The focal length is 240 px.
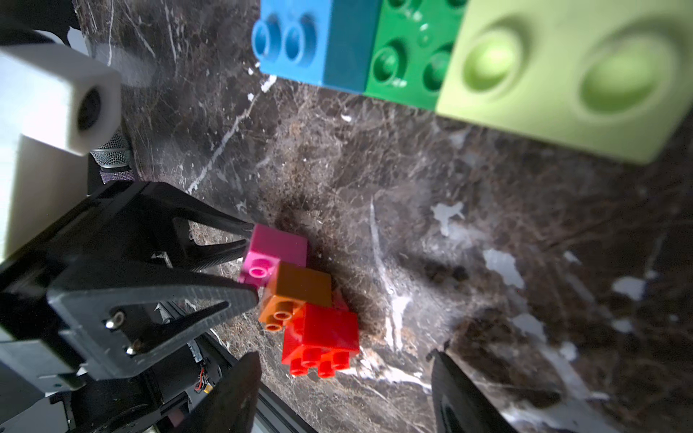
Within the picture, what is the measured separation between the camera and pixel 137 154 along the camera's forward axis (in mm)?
389

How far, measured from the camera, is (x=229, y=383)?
0.076 meters

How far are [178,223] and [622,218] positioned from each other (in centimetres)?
21.8

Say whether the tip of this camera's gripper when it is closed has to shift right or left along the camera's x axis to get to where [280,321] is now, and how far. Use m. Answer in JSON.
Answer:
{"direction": "left", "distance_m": 0.034}

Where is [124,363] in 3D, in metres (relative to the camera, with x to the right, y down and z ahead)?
(-0.111, 0.067, 0.123)

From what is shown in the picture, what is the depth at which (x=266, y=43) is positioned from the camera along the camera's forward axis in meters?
0.071

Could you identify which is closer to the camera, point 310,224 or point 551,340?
point 551,340

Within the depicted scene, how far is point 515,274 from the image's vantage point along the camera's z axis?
80 millimetres

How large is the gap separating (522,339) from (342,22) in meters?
0.108

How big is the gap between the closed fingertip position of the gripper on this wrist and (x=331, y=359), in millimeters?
34

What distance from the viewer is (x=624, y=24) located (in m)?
0.030

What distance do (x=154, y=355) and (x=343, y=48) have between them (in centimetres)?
16.4

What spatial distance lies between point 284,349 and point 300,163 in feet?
0.316

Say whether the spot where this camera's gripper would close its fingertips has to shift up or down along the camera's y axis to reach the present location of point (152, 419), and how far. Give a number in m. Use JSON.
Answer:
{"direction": "down", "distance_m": 0.189}

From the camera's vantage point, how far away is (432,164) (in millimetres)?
90

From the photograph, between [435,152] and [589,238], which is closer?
[589,238]

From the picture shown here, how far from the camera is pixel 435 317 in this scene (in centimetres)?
10.4

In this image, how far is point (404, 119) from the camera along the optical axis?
9.3 cm

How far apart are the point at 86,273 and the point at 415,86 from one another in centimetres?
14.6

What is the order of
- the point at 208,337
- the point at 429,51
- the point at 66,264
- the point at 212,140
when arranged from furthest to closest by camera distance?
the point at 208,337 → the point at 212,140 → the point at 66,264 → the point at 429,51

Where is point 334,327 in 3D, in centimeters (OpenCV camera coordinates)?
(-0.4, 4.9, 12.1)

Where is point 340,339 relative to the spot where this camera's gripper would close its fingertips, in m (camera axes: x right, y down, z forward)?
(-0.002, 0.003, 0.025)

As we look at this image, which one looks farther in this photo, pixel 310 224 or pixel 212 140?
pixel 212 140

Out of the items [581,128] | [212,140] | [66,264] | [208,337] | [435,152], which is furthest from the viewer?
[208,337]

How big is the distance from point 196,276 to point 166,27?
21.8 centimetres

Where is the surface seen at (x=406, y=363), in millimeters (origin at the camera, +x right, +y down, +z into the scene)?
(32, 65, 121)

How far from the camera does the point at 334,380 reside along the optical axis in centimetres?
16.7
